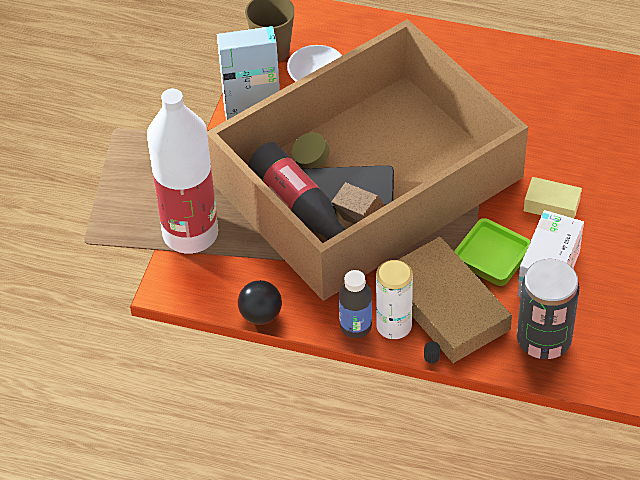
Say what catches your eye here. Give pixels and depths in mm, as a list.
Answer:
- jar [547,308]: 2529 mm
- ball [259,302]: 2636 mm

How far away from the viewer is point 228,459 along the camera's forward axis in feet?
11.81

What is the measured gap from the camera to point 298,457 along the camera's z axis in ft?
11.81

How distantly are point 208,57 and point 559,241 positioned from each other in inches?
71.07

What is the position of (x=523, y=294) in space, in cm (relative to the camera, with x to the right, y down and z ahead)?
(29.1, 7.8, 254.8)

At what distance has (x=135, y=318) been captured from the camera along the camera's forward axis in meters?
3.83

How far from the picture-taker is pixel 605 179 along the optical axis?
9.325ft

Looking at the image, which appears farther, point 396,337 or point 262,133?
point 262,133

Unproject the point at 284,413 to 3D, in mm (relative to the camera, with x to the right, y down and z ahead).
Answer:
(-73, 357, 3666)

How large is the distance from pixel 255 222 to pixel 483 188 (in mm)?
361

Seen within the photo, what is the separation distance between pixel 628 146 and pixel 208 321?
74.8cm

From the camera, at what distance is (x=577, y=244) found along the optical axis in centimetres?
269.8

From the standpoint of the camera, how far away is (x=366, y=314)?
262.7 centimetres

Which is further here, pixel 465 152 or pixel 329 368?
pixel 329 368

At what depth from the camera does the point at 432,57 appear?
287.2 centimetres

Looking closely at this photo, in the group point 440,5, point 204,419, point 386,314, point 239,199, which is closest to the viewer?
point 386,314

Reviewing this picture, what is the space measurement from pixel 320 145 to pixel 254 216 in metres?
0.17

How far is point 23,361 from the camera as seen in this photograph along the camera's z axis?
12.351 feet
